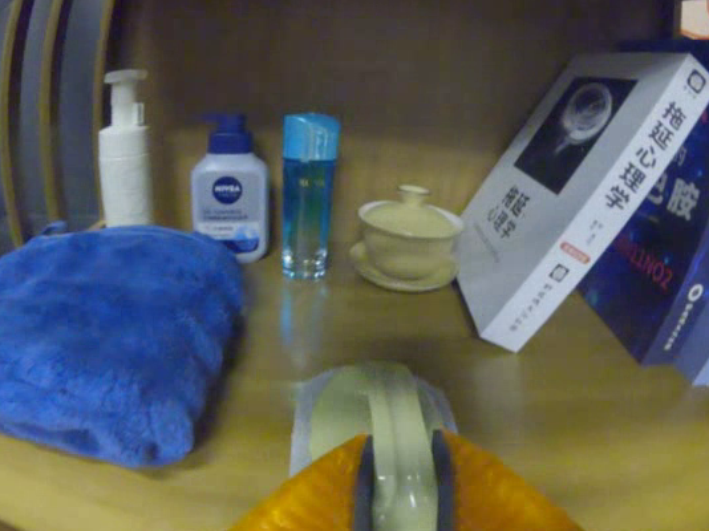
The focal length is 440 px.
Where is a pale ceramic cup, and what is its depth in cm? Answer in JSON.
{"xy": [412, 231], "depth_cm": 29.8}
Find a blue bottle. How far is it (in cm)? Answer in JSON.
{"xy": [311, 128], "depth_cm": 27.2}
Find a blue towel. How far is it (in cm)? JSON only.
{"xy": [69, 347], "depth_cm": 13.6}
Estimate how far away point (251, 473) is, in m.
0.167
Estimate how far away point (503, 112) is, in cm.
36.6
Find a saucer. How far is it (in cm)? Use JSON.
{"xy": [376, 278], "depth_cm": 32.1}
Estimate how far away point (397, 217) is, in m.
0.307
